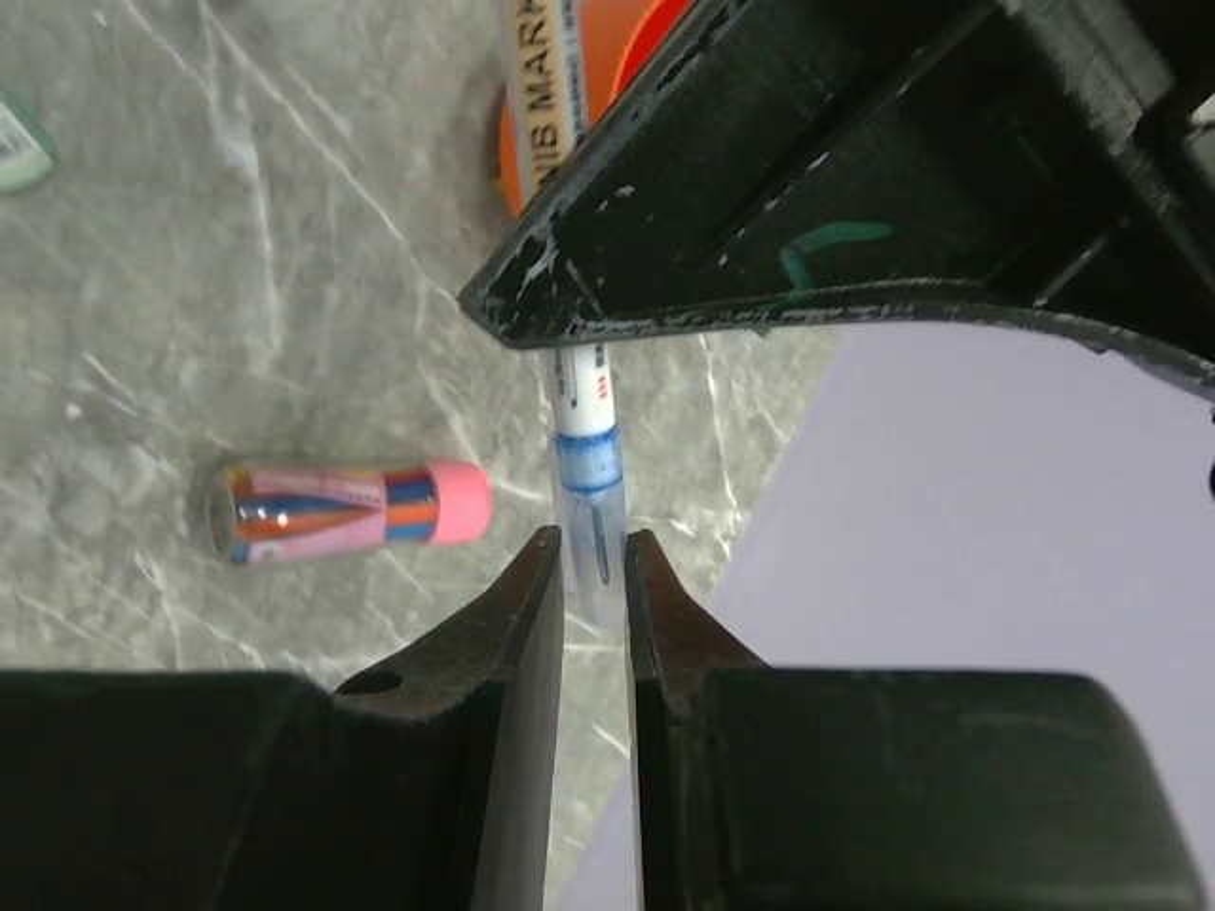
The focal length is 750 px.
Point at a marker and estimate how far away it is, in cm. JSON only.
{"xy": [532, 76], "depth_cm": 11.0}
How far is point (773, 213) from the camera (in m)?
0.112
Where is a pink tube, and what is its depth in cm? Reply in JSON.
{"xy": [352, 513], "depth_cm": 33.4}
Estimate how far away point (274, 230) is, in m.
0.317
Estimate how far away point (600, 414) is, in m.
0.136
